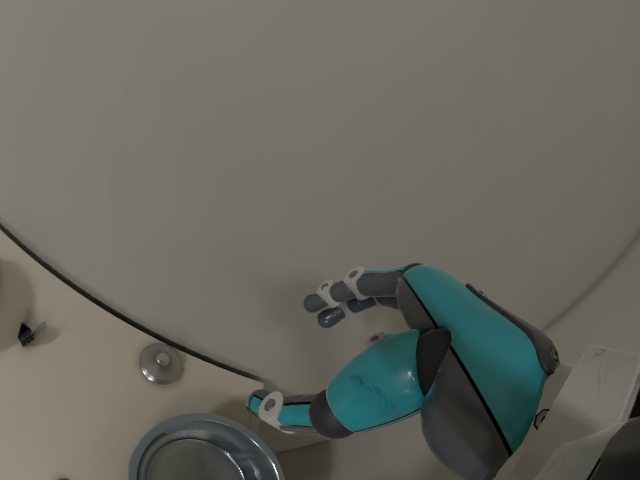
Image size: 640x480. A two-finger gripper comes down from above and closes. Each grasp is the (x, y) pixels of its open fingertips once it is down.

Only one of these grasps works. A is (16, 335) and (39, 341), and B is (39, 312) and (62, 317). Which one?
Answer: A

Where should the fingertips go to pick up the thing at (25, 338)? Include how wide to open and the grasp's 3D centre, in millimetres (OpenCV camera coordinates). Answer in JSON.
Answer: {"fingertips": [[15, 339], [40, 336]], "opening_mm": 43, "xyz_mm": [-393, 132, 194]}

